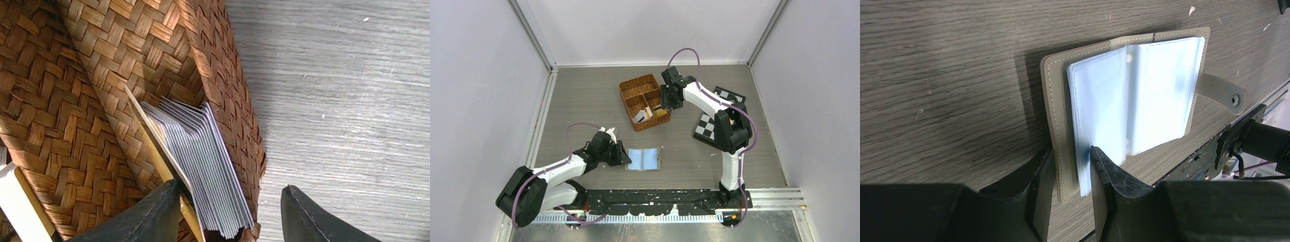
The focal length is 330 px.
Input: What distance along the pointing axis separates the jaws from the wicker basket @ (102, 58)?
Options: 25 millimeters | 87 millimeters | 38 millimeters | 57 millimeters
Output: 87 millimeters
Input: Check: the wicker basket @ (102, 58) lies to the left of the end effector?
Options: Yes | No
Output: Yes
